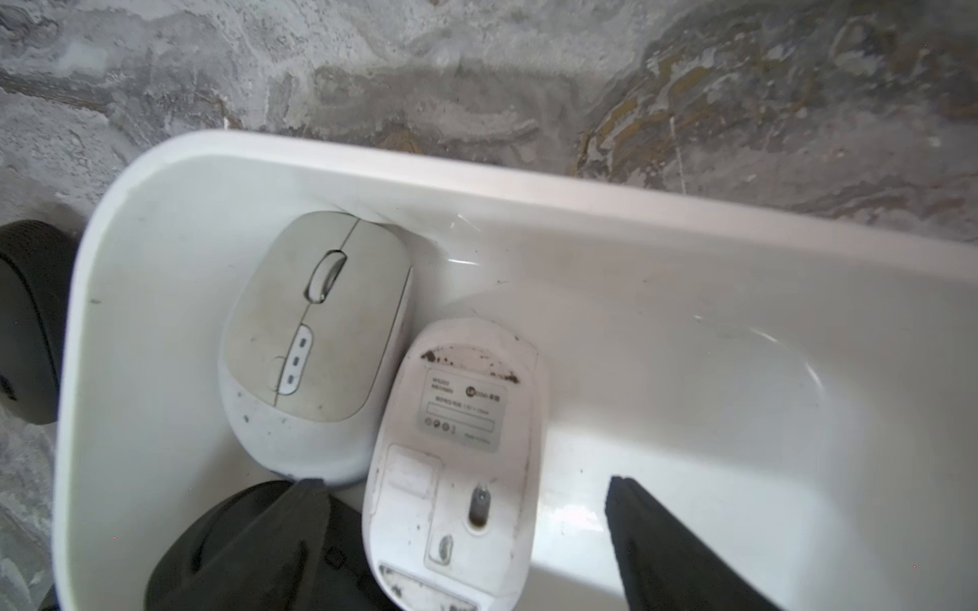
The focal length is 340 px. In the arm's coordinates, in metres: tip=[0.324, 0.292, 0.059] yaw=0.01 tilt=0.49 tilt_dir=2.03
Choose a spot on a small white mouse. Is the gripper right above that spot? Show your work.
Small white mouse: pixel (314, 340)
Spot straight below the gripper: (482, 468)
Gap right in the image ≈ -0.055 m
Gap up in the image ≈ 0.039 m
Image right, in the arm's axes = (cos(yaw), sin(yaw)) = (cos(0.01), sin(0.01)) = (1.000, 0.010)
Image up, in the arm's axes = (-sin(yaw), cos(yaw)) = (-0.010, 1.000)
Move = gap right × image right + gap up × image up = -0.055 × (1.000, 0.010) + 0.039 × (-0.010, 1.000) = (-0.055, 0.038) m
Goal = tip + move = (0.324, 0.292) + (-0.055, 0.038) = (0.269, 0.330) m
Distance to move = √((-0.055)² + 0.038²) = 0.067 m
Lined up (within 0.02 m)? 0.067 ≥ 0.02, so no
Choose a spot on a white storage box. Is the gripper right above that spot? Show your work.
White storage box: pixel (759, 346)
Spot straight below the gripper: (482, 468)
Gap right in the image ≈ 0.092 m
Gap up in the image ≈ 0.036 m
Image right, in the arm's axes = (cos(yaw), sin(yaw)) = (cos(0.01), sin(0.01)) = (1.000, 0.010)
Image up, in the arm's axes = (-sin(yaw), cos(yaw)) = (-0.010, 1.000)
Move = gap right × image right + gap up × image up = 0.092 × (1.000, 0.010) + 0.036 × (-0.010, 1.000) = (0.092, 0.037) m
Goal = tip + move = (0.324, 0.292) + (0.092, 0.037) = (0.416, 0.329) m
Distance to move = √(0.092² + 0.037²) = 0.099 m
Lined up (within 0.02 m)? 0.099 ≥ 0.02, so no
